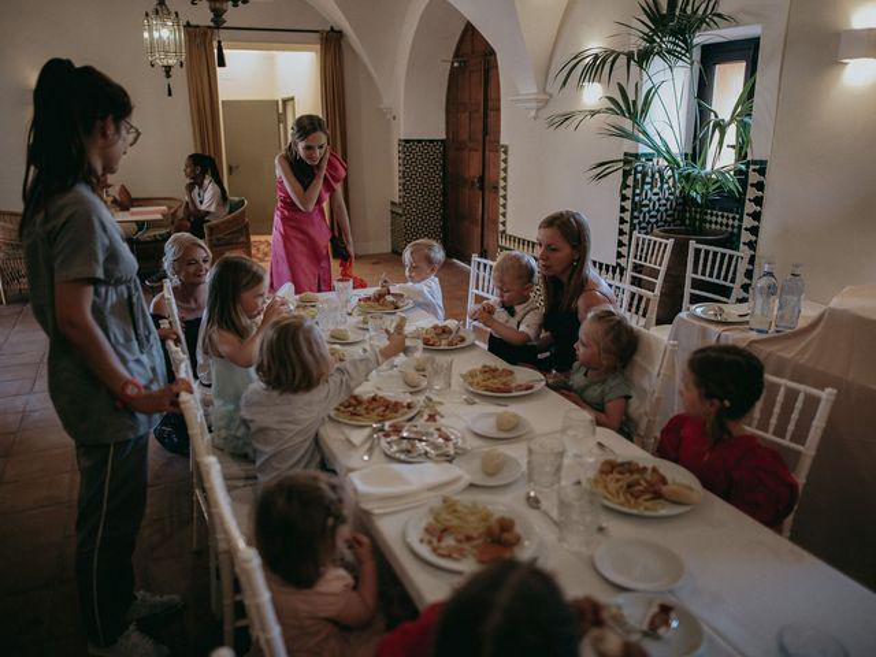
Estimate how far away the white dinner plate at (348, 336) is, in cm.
260.4
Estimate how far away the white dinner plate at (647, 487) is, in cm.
146.9
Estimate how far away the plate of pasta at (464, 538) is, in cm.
129.9
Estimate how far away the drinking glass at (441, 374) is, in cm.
207.4
